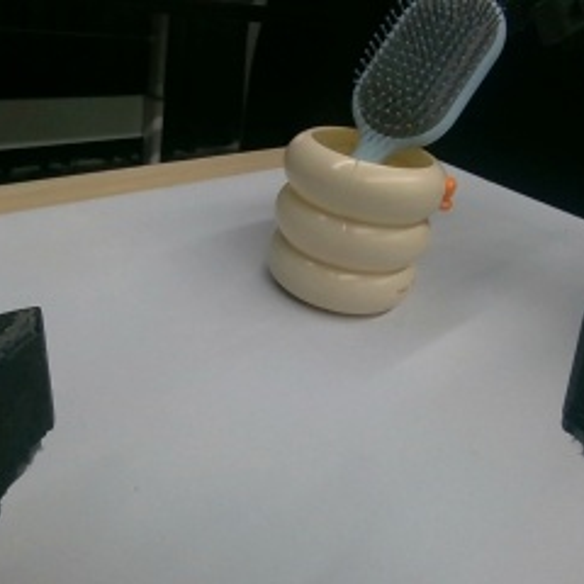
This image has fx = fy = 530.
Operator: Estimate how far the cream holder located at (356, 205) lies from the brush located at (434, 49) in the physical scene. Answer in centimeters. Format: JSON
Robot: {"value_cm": 11.3}
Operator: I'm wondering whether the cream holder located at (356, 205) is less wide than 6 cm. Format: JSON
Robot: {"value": false}
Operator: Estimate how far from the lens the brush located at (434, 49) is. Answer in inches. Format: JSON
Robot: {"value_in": 12.6}
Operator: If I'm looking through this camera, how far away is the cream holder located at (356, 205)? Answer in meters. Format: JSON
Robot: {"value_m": 0.301}
